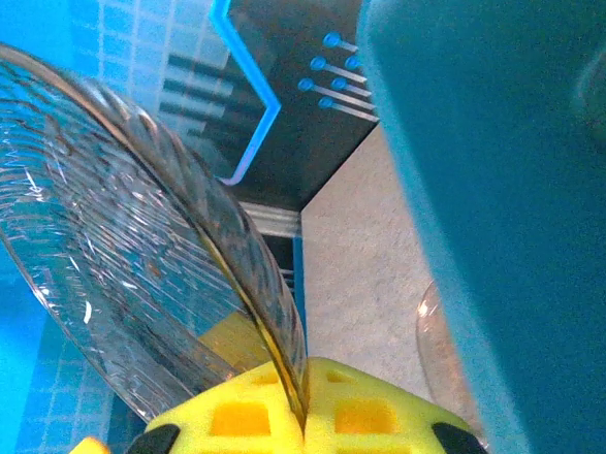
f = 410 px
Which is nearer to the camera, would you say: pixel (277, 400) or pixel (538, 171)?
[A] pixel (538, 171) [B] pixel (277, 400)
Answer: B
Calculate the distance from pixel (159, 58) to pixel (605, 310).
[A] 80.9 centimeters [B] 49.9 centimeters
Answer: B
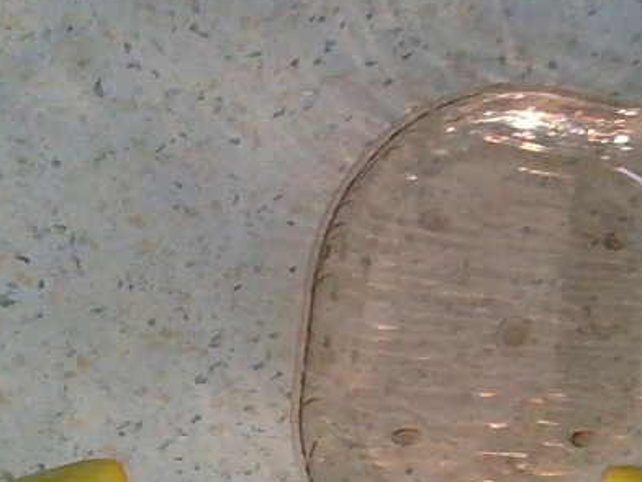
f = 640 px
Which is nearer to the camera, would you say: pixel (54, 433) or pixel (534, 343)?
[A] pixel (534, 343) [B] pixel (54, 433)
Answer: B
Calculate the distance from pixel (22, 458) to pixel (534, 343).
[A] 15.1 centimeters [B] 7.4 centimeters
Answer: A
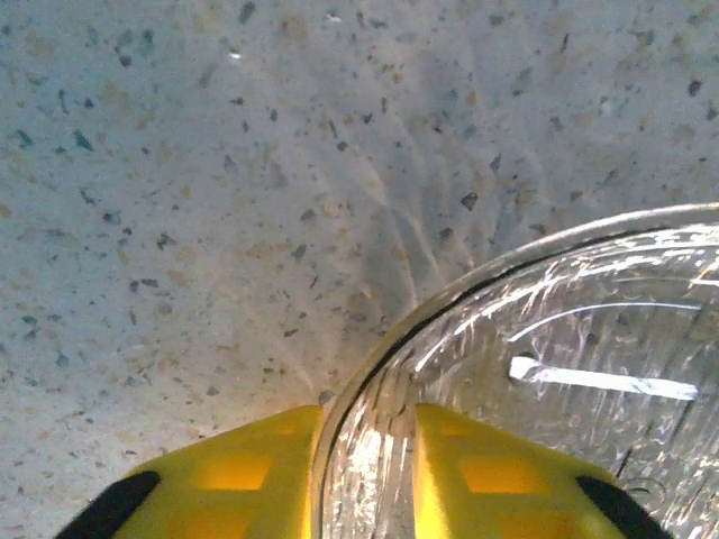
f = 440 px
Calculate the distance from pixel (325, 325) to pixel (303, 403).
[A] 4.0 centimeters [B] 2.0 centimeters
Answer: B
